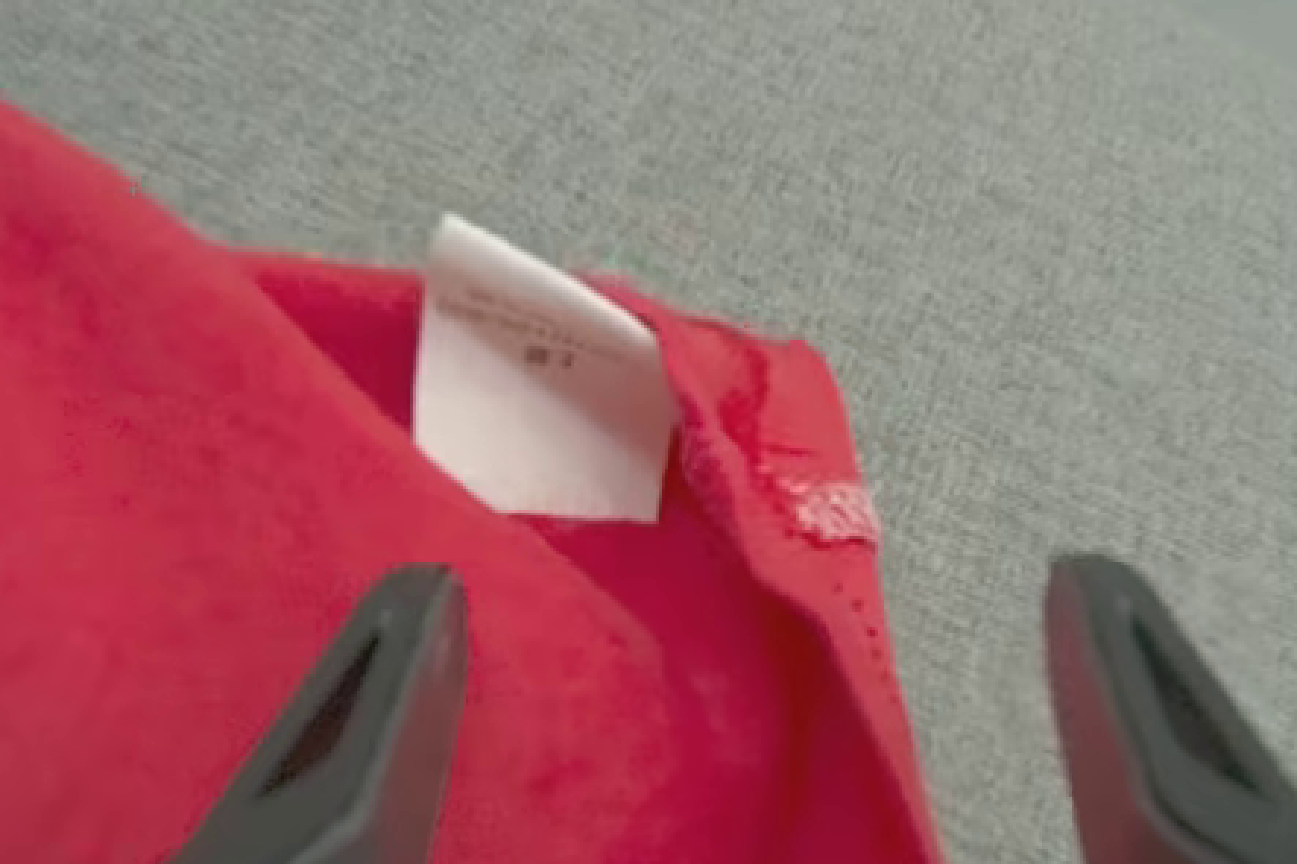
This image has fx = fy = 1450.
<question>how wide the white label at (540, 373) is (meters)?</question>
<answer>0.025</answer>
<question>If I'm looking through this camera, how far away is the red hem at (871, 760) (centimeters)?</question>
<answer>13.5</answer>
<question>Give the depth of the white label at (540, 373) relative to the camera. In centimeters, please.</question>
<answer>13.9</answer>
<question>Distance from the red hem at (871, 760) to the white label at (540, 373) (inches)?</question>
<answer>1.9</answer>
